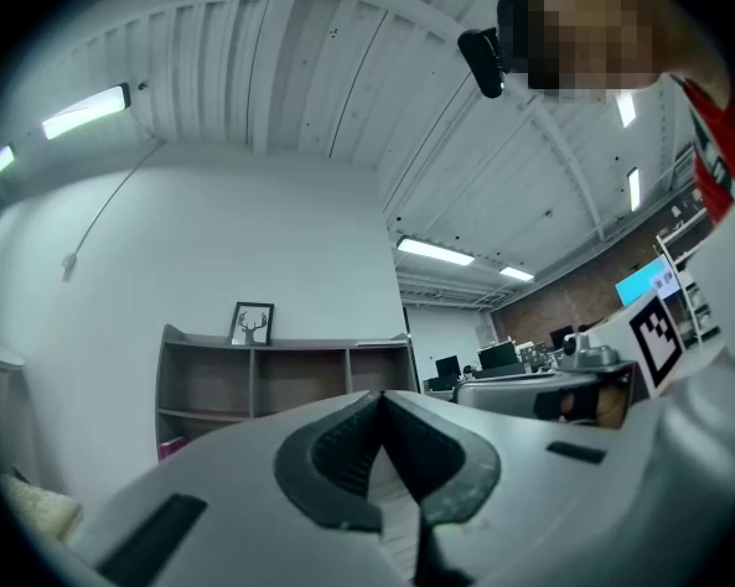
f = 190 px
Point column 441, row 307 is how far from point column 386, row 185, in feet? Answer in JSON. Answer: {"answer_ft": 11.6}
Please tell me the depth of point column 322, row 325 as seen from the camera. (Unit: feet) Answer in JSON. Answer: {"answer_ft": 2.6}
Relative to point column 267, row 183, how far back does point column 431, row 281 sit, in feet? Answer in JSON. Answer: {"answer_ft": 7.9}
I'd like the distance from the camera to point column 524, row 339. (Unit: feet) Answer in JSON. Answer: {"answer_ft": 12.7}
